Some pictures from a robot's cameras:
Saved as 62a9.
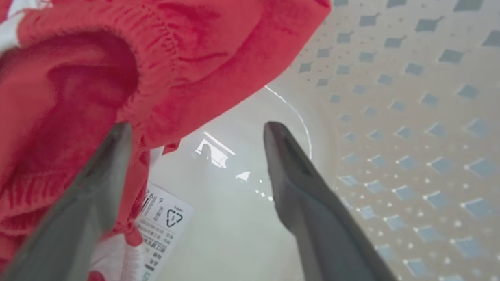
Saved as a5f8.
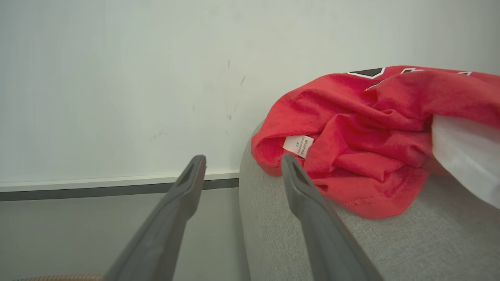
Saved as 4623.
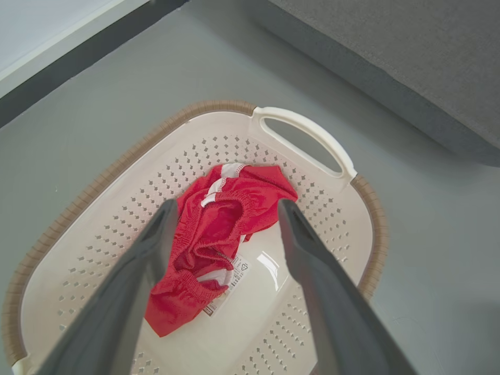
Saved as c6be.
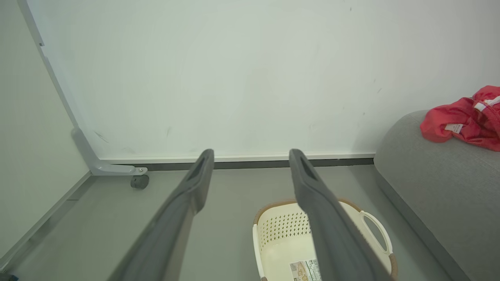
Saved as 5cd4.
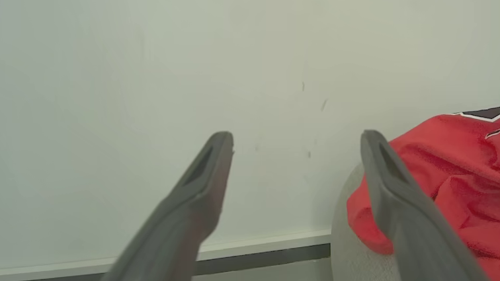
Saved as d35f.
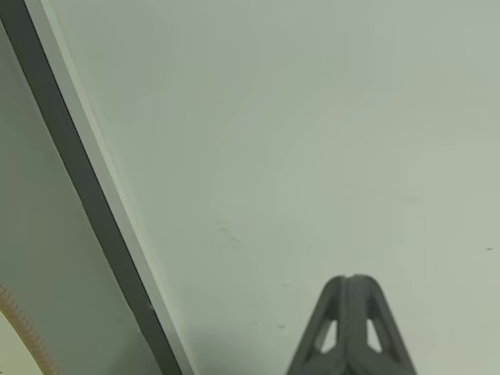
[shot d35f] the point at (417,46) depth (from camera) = 50.6 centimetres
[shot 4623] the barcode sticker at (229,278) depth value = 32.4 centimetres
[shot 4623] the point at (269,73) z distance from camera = 46.0 centimetres
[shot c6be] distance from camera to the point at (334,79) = 65.1 centimetres
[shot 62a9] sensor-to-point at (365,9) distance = 11.7 centimetres
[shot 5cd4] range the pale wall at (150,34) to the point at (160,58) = 3.7 centimetres
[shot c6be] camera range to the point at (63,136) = 57.6 centimetres
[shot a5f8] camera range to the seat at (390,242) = 13.6 centimetres
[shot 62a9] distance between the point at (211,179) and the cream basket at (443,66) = 11.2 centimetres
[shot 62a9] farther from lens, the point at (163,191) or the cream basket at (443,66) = the point at (163,191)
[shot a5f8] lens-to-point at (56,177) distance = 50.0 centimetres
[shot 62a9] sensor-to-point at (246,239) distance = 17.7 centimetres
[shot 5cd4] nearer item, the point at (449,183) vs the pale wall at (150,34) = the point at (449,183)
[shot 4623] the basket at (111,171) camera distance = 21.6 centimetres
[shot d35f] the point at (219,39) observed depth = 59.9 centimetres
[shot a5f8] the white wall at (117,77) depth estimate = 39.1 centimetres
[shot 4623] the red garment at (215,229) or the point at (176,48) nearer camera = the red garment at (215,229)
